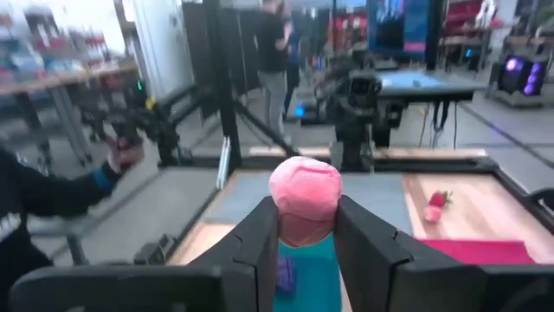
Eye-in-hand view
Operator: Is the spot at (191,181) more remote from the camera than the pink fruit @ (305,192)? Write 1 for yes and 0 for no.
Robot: 1
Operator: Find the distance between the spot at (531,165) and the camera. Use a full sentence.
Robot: Seen from the camera, the spot at (531,165) lies at a depth of 236.3 centimeters.
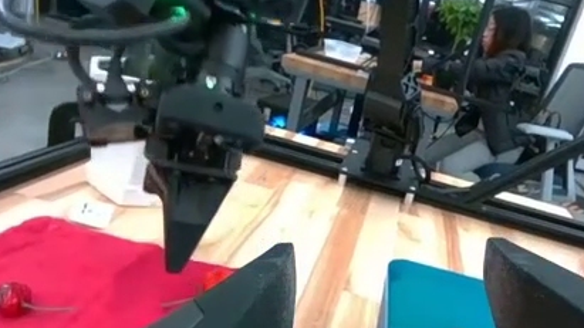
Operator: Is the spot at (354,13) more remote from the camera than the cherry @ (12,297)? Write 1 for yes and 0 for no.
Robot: 1
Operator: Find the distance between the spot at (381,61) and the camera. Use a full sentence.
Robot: Seen from the camera, the spot at (381,61) lies at a depth of 64.3 centimeters.
